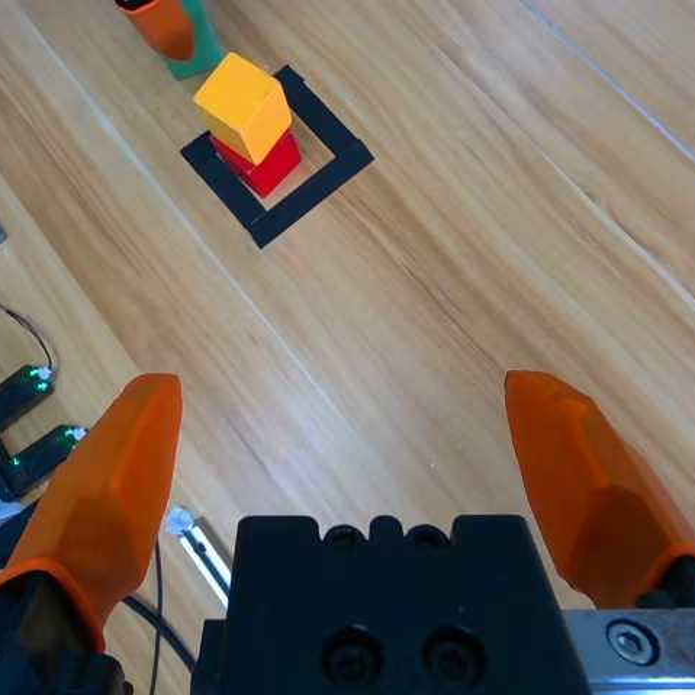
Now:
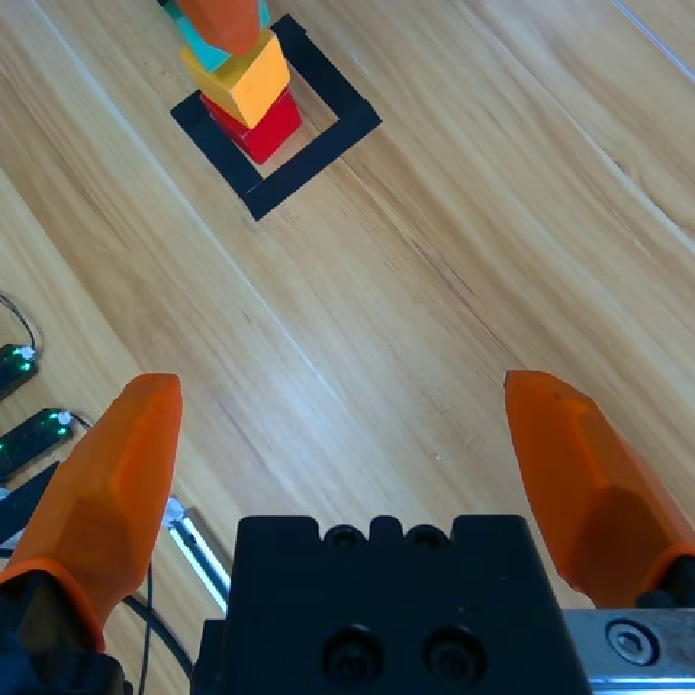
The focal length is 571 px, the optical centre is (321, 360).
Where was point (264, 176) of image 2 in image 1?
[267, 208]
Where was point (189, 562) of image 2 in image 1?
[199, 569]
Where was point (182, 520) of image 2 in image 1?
[191, 529]
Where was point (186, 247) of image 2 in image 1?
[195, 273]
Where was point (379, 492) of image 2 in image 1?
[378, 499]
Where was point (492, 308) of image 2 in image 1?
[479, 325]
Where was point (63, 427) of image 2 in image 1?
[77, 442]
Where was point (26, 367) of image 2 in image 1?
[43, 387]
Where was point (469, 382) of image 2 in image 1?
[459, 394]
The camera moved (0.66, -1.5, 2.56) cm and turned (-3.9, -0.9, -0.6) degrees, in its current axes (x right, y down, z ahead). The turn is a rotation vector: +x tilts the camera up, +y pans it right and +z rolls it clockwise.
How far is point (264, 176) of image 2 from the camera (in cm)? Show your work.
In image 1: (267, 208)
Lens distortion: small
Corrected for the turn = (267, 208) rotated by (3.9, 0.9, 0.6) degrees = (277, 165)
Parallax in x = 277 - 264 = 13 px
Pixels from centre = 277 - 321 = -44 px
Depth = (focal length * move right - pixels from centre * move ahead) / parallax = (571 * 0.66 - (-44) * 2.56) / 13 = (376.86 - (-112.64)) / 13 = 489.5 / 13 = 37.7 cm
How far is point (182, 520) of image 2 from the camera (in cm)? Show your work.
In image 1: (191, 529)
Lens distortion: small
Corrected for the turn = (191, 529) rotated by (3.9, 0.9, 0.6) degrees = (201, 486)
Parallax in y = 486 - 520 = -34 px
Pixels from centre = 486 - 360 = 126 px
Depth = (focal length * move down - pixels from centre * move ahead) / parallax = (571 * (-1.5) - 126 * 2.56) / (-34) = (-856.5 - 322.56) / (-34) = -1179.06 / (-34) = 34.7 cm
